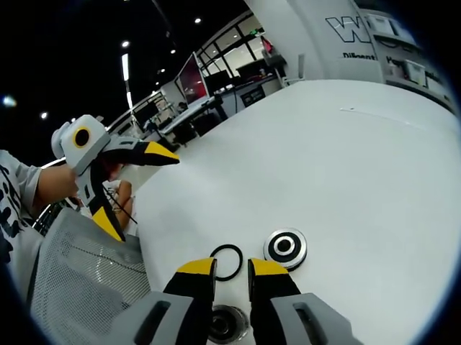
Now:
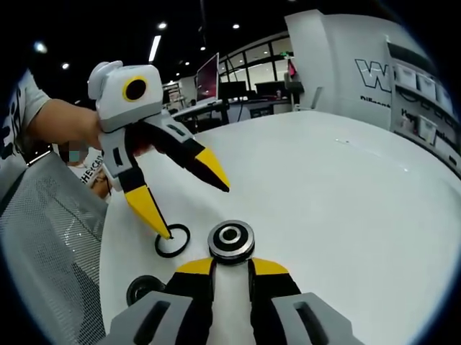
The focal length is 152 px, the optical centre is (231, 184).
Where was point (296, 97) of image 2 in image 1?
[281, 70]
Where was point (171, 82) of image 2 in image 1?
[154, 92]
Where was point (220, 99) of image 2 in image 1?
[212, 96]
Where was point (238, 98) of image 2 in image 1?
[225, 88]
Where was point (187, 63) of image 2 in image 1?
[163, 70]
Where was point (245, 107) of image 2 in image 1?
[236, 95]
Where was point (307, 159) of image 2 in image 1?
[322, 138]
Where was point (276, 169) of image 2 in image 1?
[298, 157]
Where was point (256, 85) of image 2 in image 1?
[238, 70]
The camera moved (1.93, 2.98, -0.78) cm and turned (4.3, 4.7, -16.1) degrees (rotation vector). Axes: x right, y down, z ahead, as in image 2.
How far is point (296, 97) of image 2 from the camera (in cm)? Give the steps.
Match in image 1: (281, 70)
Lens distortion: too large to triangulate
Estimated depth ≈ 195.0 cm
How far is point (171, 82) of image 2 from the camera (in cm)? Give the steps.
Match in image 1: (154, 92)
Lens distortion: too large to triangulate
Estimated depth ≈ 399.1 cm
